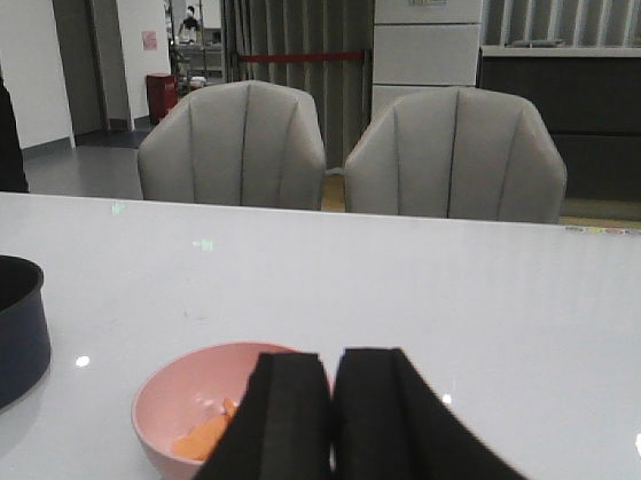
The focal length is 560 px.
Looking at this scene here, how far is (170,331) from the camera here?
0.583 meters

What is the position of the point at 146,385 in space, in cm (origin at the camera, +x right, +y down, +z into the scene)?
(-12.4, 10.4, 40.4)

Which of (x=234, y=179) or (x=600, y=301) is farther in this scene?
(x=234, y=179)

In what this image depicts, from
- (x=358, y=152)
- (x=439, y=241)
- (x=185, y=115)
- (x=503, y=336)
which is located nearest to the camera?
(x=503, y=336)

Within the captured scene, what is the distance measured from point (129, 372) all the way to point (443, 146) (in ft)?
3.251

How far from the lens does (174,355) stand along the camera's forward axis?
54.1cm

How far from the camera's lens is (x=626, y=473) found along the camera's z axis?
1.312 feet

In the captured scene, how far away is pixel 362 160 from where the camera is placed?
1.272 m

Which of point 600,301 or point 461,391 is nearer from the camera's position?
point 461,391

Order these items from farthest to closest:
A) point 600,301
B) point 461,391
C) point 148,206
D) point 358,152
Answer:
point 358,152
point 148,206
point 600,301
point 461,391

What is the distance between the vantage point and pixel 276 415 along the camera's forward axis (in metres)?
0.089

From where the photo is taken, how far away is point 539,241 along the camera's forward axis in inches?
33.01

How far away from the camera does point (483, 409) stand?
466 mm

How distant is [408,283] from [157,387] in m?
0.365

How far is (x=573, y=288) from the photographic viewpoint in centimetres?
68.4

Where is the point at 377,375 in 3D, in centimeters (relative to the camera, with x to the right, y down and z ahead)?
(1.0, 2.4, 10.1)

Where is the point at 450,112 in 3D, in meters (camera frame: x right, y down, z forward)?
(0.303, -0.298, 1.327)

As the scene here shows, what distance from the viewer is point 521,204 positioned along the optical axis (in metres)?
1.231

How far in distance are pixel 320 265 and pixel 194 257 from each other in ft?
0.578

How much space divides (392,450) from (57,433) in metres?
0.431

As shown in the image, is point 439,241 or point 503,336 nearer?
point 503,336

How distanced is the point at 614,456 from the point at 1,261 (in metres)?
0.565

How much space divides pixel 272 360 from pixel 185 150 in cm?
137.8
